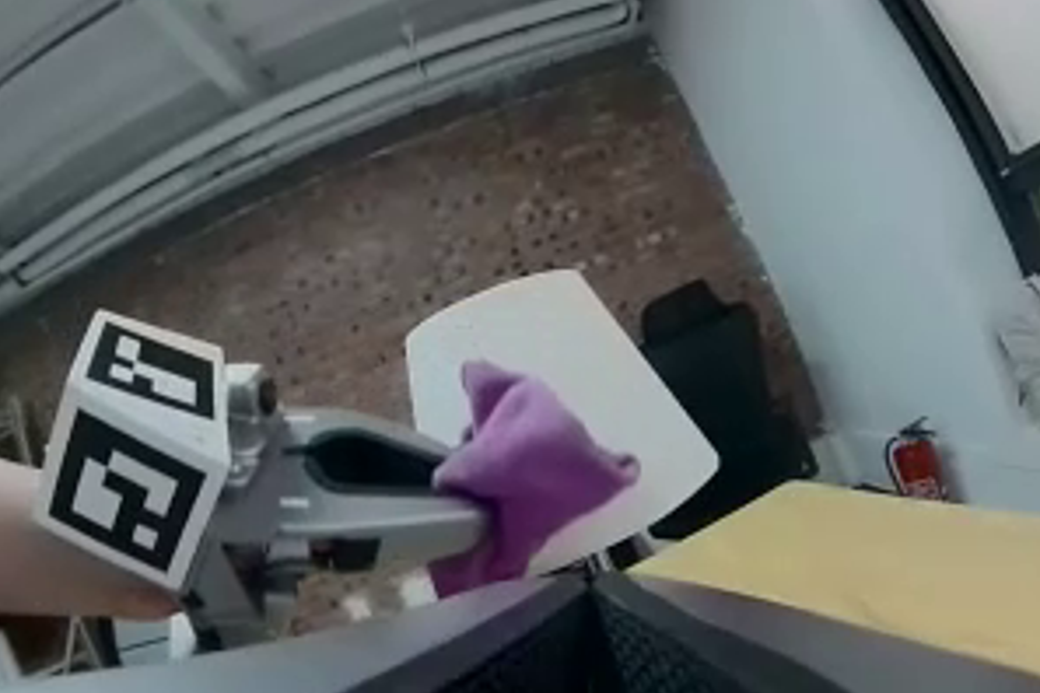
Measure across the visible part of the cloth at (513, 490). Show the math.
True span ~ 7.7 cm
Edge pixels: (438, 470), (590, 512)
Span in pixels = sqrt((590 - 438)**2 + (512 - 470)**2) = 158 px
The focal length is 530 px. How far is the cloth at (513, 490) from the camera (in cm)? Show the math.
Depth = focal length * true span / span in pixels = 530 * 7.7 / 158 = 25.8 cm
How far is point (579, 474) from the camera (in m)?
0.247
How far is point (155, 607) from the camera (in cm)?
17.2
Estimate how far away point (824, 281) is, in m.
1.982
